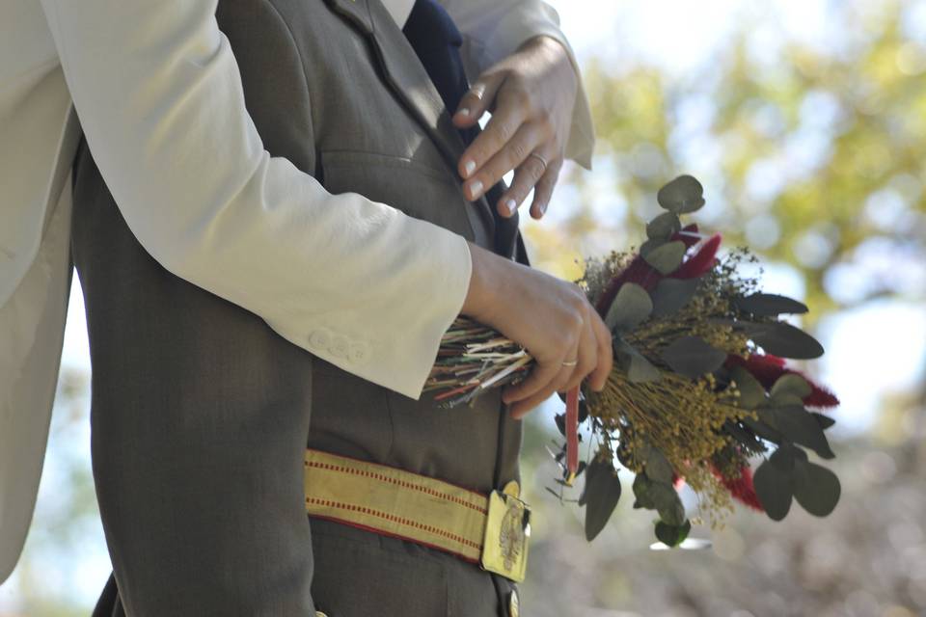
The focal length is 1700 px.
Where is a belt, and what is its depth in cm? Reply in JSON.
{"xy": [421, 510], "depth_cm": 135.1}
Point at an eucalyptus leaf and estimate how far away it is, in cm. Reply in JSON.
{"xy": [782, 339], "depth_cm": 160.5}
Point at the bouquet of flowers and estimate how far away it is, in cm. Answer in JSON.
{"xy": [677, 384], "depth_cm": 154.8}
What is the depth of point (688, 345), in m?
1.525
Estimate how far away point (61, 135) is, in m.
1.326
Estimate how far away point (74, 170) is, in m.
1.367
